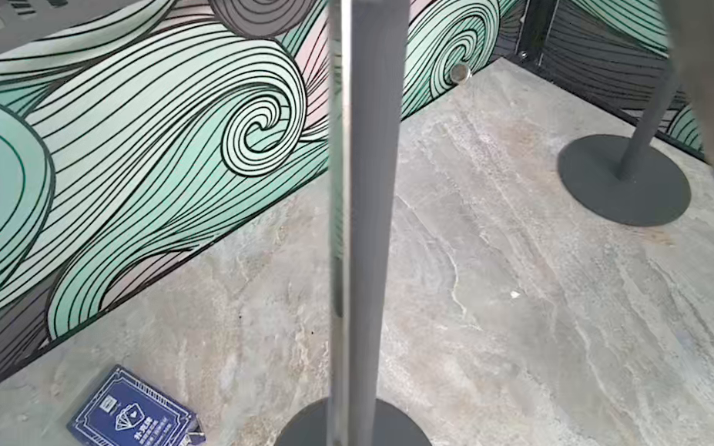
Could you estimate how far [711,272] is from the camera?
0.55m

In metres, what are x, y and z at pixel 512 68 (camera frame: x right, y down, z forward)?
(0.226, -0.215, 0.763)

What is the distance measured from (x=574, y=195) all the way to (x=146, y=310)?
1.580 ft

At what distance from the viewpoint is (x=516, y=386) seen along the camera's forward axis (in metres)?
0.47

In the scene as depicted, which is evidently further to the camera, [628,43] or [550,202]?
[628,43]

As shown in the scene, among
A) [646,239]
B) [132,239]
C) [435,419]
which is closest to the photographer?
[435,419]

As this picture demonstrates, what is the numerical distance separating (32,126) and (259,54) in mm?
212

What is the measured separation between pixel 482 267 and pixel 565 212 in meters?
0.13

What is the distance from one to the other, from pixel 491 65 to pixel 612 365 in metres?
0.44

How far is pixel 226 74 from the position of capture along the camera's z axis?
19.14 inches

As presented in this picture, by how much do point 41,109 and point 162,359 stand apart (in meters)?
0.23

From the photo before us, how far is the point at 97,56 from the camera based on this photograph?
1.294 feet

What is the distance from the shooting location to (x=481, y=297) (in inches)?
20.79

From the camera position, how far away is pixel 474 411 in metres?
0.46

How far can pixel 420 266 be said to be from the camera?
54.9 cm

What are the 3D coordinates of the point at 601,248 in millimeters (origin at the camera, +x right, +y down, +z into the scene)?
(256, 23, 567)

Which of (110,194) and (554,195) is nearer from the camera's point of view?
(110,194)

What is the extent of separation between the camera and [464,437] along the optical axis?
1.467 ft

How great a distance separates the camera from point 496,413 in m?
0.46

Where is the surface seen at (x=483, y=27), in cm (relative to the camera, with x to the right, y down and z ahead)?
(17.9, -26.4, 73.7)

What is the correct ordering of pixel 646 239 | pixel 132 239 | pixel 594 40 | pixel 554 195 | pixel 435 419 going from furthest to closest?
pixel 594 40 > pixel 554 195 > pixel 646 239 > pixel 132 239 > pixel 435 419

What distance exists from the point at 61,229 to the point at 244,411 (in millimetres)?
225

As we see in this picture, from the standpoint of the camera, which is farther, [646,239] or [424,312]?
[646,239]
